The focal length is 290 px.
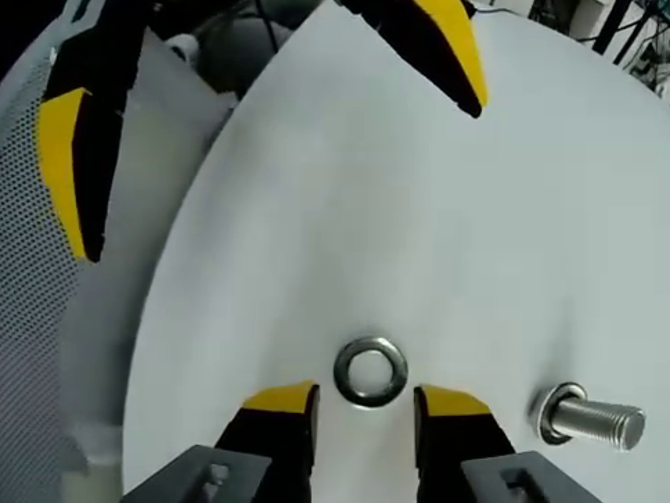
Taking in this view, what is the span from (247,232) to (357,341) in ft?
0.280

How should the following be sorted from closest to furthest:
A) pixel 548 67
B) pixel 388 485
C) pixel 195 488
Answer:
pixel 195 488
pixel 388 485
pixel 548 67

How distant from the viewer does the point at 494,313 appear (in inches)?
5.20

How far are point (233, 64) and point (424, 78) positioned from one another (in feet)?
1.946

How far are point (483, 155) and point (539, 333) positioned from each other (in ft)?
0.369

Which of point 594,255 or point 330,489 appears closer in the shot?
point 330,489

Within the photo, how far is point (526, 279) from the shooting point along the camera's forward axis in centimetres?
13.5

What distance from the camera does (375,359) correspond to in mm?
132

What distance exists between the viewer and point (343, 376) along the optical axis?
5.16 inches

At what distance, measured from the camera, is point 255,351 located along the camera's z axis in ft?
0.459

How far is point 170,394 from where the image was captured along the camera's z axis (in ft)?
0.447

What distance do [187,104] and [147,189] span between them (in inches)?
2.54

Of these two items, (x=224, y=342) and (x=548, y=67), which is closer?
(x=224, y=342)

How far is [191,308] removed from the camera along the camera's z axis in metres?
0.151

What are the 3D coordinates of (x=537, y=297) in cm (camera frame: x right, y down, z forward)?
(11.0, 2.5, 13.1)

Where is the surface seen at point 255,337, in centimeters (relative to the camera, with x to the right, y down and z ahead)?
(-4.1, 4.4, 14.2)

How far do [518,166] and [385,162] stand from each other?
0.089m

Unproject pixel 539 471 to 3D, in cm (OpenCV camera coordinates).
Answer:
(4.5, 5.0, 3.9)

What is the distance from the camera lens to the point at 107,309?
15.3 centimetres

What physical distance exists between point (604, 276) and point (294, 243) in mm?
196

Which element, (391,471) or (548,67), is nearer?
(391,471)

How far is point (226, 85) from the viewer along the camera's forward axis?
604 millimetres

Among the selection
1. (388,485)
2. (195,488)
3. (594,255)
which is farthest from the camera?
(594,255)
